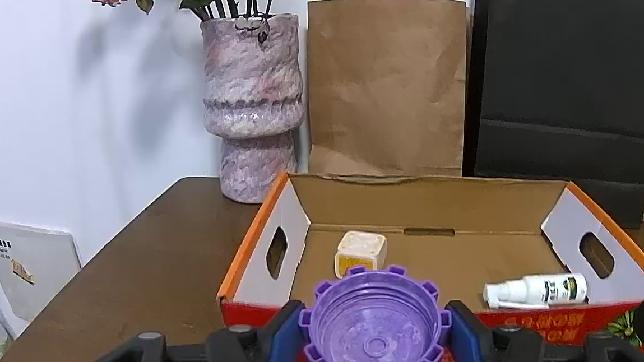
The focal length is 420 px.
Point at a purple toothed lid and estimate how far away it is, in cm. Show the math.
Pixel: (377, 329)
Opposite edges: (305, 332), (448, 332)
Span in pixels = 448 - 305 = 143 px
Real span: about 4.8 cm
Distance from the camera = focal length * real span / span in pixels = 420 * 4.8 / 143 = 14.1 cm
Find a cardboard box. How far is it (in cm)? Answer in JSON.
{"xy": [464, 233], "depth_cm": 49.1}
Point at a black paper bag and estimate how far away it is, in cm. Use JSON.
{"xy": [570, 64], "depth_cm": 44.7}
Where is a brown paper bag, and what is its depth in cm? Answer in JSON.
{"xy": [386, 61], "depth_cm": 51.5}
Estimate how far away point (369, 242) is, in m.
0.401
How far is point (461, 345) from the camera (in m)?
0.123
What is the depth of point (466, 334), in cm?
12.1
